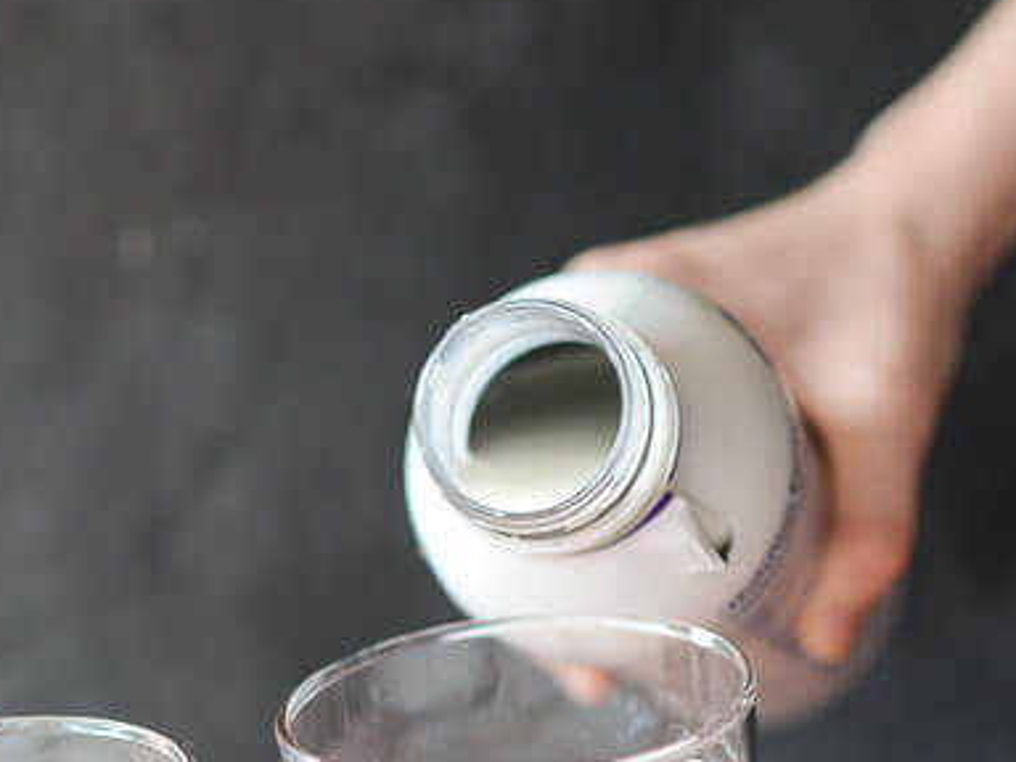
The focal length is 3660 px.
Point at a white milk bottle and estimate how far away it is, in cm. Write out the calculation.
Pixel: (623, 472)
Endpoints: (437, 350), (882, 641)
Span in pixels = sqrt((882 - 437)^2 + (641 - 350)^2) = 532 px
True span: about 8.7 cm
Distance from the camera = focal length * true span / span in pixels = 3660 * 8.7 / 532 = 59.9 cm
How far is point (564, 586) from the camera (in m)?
0.600
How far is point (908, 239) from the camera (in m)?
0.713
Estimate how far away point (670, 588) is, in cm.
60.1
